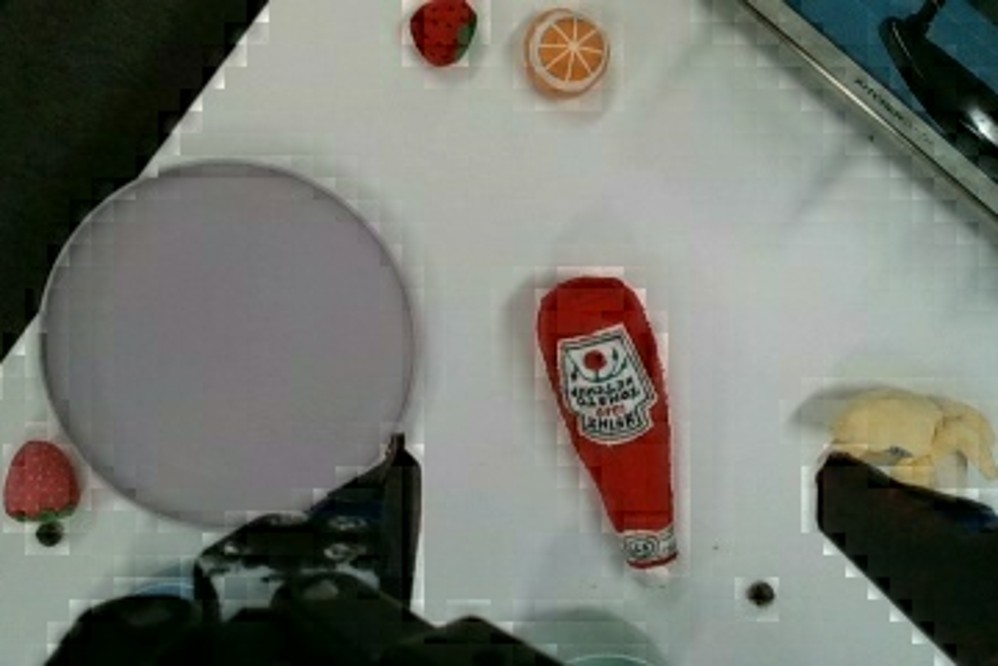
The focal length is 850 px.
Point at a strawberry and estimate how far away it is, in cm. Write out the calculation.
Location: (42, 481)
Edges: (41, 442), (41, 517)
Size in the image = 517 - 442 = 75 px
Physical size ~ 4.5 cm
Distance from the camera = focal length * physical size / size in the image = 850 * 4.5 / 75 = 51.0 cm
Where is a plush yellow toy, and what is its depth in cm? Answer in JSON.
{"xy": [907, 428], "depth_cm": 49.5}
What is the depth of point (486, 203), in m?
0.53
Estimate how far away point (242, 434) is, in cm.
52.2
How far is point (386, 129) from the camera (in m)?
0.53
